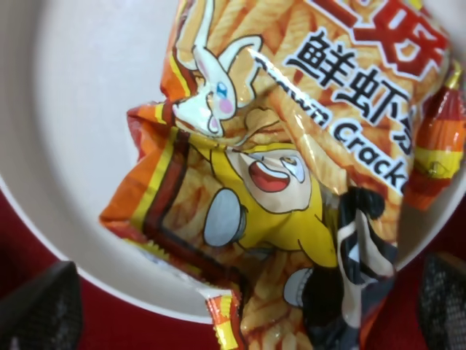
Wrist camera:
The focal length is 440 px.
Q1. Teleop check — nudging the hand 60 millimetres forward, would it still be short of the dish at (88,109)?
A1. Yes.

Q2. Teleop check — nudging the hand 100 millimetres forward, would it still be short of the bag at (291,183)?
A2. No.

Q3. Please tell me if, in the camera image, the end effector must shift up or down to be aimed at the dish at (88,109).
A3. Up.

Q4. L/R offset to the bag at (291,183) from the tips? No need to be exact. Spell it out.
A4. Twenty millimetres to the right.

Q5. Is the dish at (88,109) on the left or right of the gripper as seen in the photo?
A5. Left.

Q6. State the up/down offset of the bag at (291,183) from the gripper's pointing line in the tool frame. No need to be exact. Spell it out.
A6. Two millimetres up.

